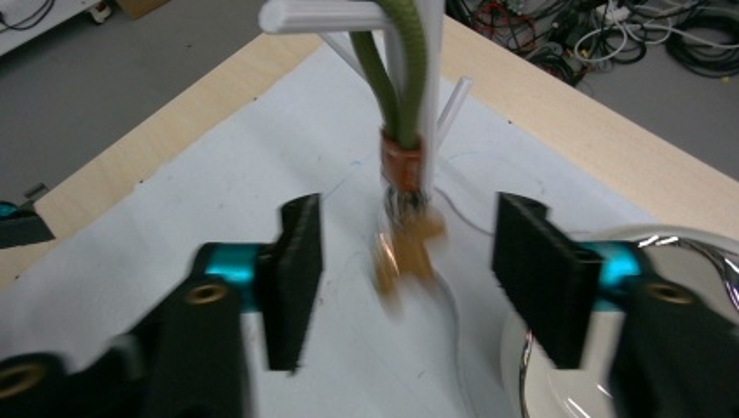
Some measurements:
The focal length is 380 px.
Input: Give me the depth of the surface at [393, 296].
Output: 10.5 inches
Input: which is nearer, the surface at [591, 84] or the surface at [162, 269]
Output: the surface at [162, 269]
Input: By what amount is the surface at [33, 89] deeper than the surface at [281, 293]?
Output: 49.8 inches
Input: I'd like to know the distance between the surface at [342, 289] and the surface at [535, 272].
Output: 8.1 inches
